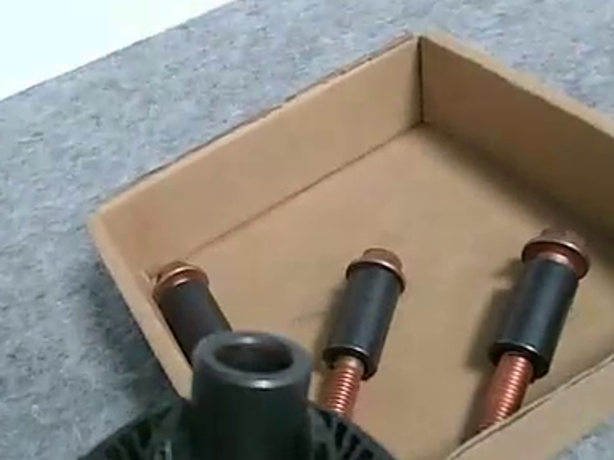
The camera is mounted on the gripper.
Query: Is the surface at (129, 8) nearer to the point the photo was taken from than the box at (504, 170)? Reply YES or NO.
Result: NO
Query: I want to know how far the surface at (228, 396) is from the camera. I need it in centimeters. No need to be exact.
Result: 11 cm
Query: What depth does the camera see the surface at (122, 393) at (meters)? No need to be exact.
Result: 0.24 m
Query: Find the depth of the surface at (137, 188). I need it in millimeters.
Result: 255 mm
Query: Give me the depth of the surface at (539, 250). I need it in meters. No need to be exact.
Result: 0.22 m
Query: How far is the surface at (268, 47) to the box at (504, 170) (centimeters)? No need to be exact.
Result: 16 cm
